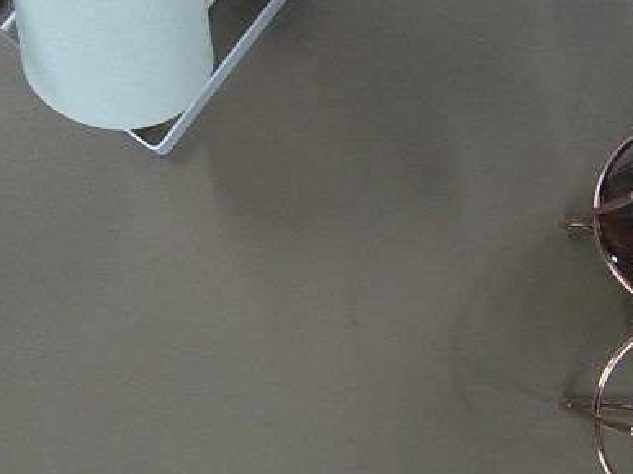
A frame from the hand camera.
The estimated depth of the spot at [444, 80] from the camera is 389 millimeters.
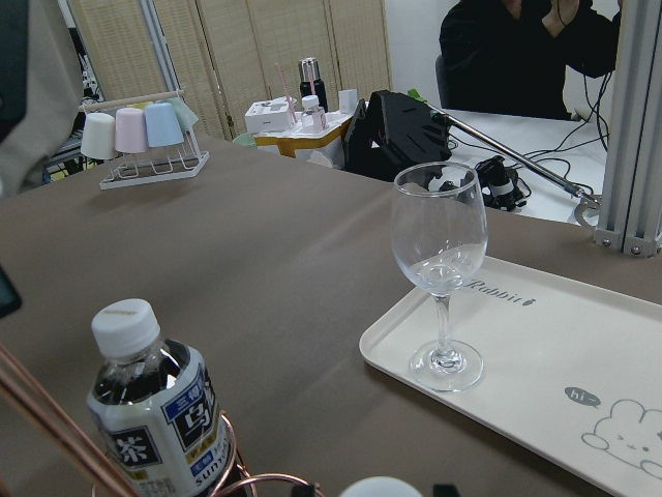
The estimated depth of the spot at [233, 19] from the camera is 1910 millimeters.
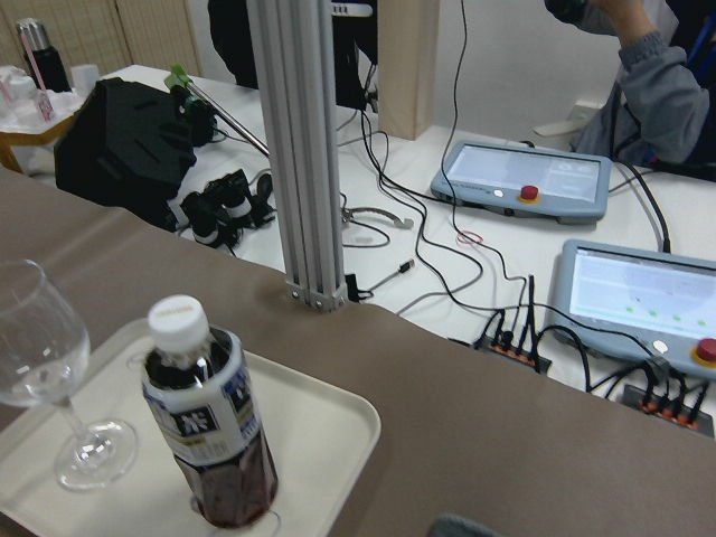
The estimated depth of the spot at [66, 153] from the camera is 855 millimeters.
